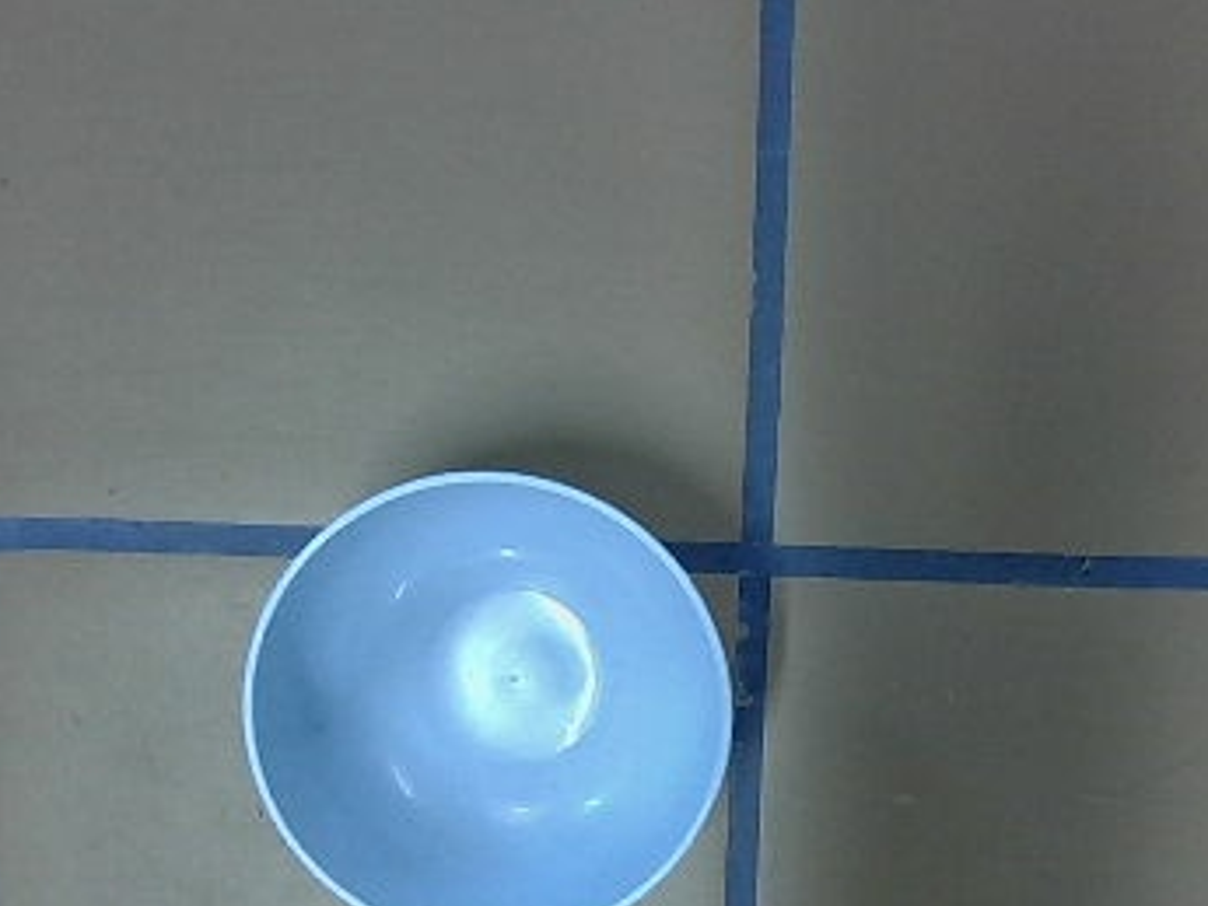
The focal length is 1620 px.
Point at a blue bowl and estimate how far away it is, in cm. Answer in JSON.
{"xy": [488, 694], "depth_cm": 49.6}
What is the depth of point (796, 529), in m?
0.50
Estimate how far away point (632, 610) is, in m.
0.47
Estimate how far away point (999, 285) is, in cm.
48.8
